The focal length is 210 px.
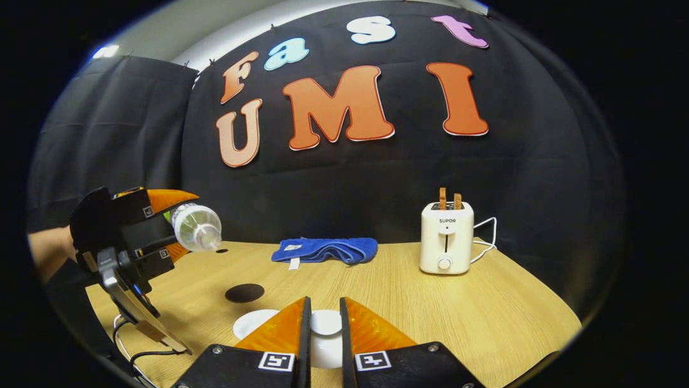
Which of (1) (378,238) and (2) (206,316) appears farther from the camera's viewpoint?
(1) (378,238)

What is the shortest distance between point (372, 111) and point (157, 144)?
111.4 cm

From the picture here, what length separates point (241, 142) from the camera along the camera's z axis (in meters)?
0.742

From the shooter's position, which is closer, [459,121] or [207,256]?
[459,121]

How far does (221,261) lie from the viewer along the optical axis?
57.1cm

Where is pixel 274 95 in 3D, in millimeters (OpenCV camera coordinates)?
(-260, -449, 679)

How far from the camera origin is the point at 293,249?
0.627 m

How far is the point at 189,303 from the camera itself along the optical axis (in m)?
0.276

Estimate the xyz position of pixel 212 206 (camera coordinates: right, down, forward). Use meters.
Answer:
(-0.635, 0.054, 0.822)

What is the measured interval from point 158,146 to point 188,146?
199 mm

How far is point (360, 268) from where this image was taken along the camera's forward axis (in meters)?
0.485

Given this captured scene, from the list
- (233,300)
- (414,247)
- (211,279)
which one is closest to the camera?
(233,300)

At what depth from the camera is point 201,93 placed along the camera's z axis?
2.846 ft

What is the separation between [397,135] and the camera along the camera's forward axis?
0.558 meters

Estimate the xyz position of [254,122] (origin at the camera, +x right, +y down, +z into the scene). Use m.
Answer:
(-0.352, -0.338, 0.713)

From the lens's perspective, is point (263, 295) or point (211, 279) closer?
point (263, 295)

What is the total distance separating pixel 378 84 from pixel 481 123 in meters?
0.337

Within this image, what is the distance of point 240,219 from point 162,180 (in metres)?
0.562

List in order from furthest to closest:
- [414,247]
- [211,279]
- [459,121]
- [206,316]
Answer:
1. [414,247]
2. [459,121]
3. [211,279]
4. [206,316]

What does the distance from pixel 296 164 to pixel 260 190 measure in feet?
0.648

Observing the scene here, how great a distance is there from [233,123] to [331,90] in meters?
0.477

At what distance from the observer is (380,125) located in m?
0.568

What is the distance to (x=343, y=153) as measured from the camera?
2.049ft
